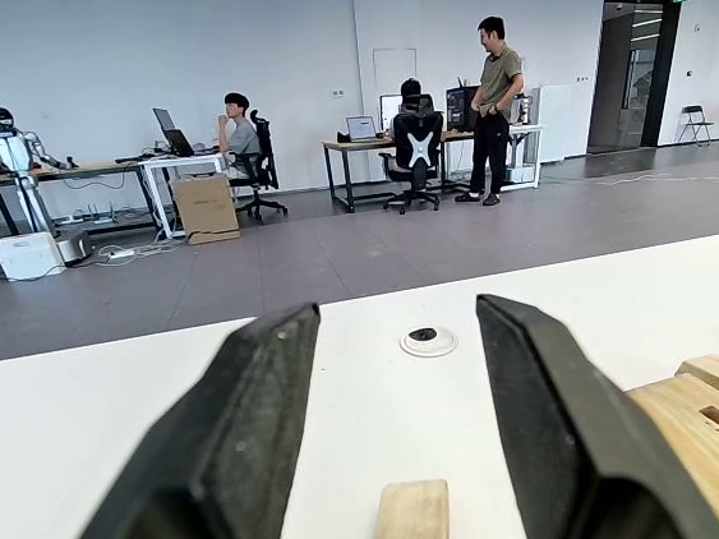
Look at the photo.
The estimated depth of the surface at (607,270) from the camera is 54 cm.
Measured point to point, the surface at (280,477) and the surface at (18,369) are 50 cm apart.
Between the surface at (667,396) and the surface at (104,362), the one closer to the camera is the surface at (667,396).
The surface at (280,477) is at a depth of 7 cm.
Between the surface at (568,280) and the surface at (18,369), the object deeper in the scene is the surface at (568,280).
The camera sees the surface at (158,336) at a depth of 47 cm.
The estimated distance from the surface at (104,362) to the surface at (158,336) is 6 cm.
